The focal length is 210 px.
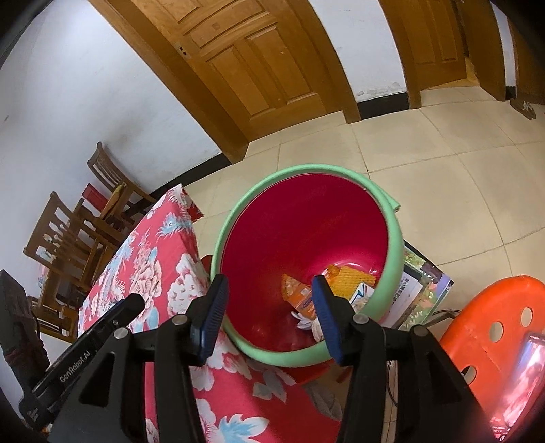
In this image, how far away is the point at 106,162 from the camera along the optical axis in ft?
4.534

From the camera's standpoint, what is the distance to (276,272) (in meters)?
0.387

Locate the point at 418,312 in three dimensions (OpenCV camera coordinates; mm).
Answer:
(284, 168, 304)

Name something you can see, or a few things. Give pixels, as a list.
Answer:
- orange stool [494,327]

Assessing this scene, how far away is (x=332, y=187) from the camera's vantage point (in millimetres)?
272

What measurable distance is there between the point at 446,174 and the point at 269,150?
3.687ft

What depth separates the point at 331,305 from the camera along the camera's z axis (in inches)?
3.55

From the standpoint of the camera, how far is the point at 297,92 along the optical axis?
1.209m

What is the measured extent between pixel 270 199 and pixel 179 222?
0.558 feet

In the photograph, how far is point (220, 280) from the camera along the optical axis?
0.110 metres

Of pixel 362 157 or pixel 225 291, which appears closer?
pixel 225 291

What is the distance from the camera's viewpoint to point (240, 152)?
1.518m

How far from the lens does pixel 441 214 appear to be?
603 mm

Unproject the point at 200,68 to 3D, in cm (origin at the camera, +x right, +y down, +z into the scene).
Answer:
(-48.4, -108.1, 108.3)

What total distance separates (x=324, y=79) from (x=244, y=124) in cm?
68.8

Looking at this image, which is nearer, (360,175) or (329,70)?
(360,175)

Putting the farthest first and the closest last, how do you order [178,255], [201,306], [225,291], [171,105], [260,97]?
[260,97] > [171,105] > [178,255] > [225,291] > [201,306]

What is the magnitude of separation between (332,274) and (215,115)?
1.345 meters
